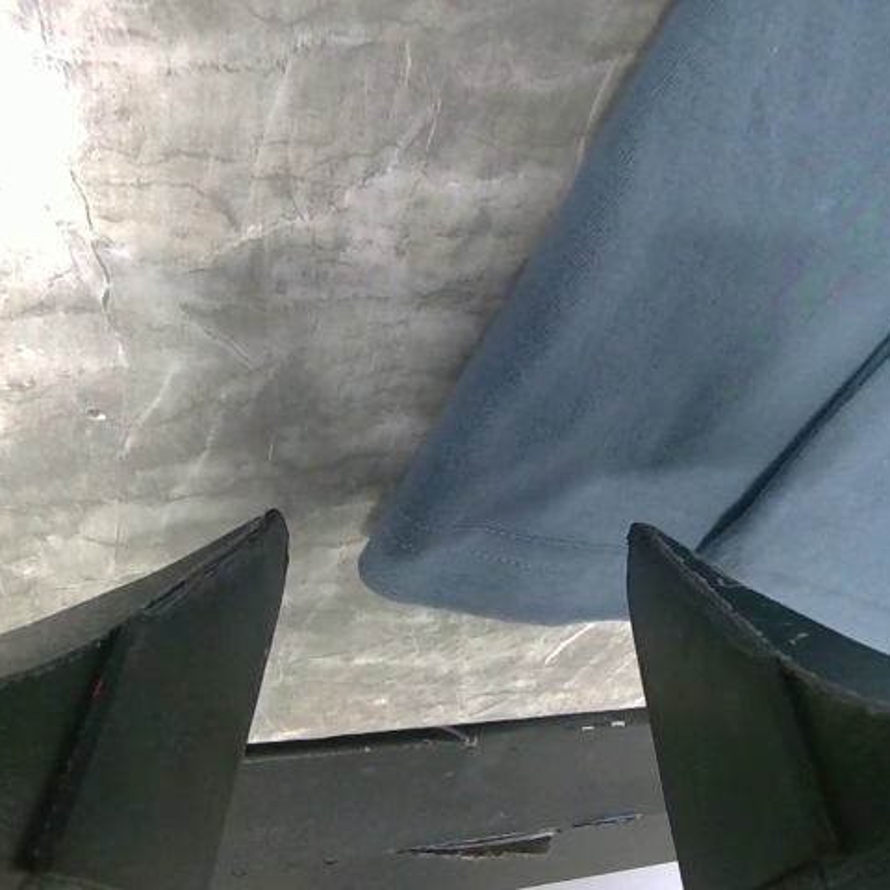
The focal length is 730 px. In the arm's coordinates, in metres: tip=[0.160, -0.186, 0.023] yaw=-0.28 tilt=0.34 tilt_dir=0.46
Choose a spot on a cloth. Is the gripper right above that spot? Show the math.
Cloth: pixel (764, 347)
Going straight down, the gripper lands at: (444, 504)
Error right in the picture ≈ 0.072 m
Error up in the picture ≈ 0.027 m
Picture right, in the arm's axes = (cos(yaw), sin(yaw)) = (cos(-0.28), sin(-0.28)) = (0.961, -0.276)
Picture up, in the arm's axes = (-sin(yaw), cos(yaw)) = (0.276, 0.961)
Move = error right · picture right + error up · picture up = 0.072 · (0.961, -0.276) + 0.027 · (0.276, 0.961) = (0.077, 0.006) m
Target = tip + move = (0.160, -0.186) + (0.077, 0.006) = (0.237, -0.180) m
Length of the move = √(0.077² + 0.006²) = 0.077 m
Lined up (within 0.02 m)? 0.077 ≥ 0.02, so no
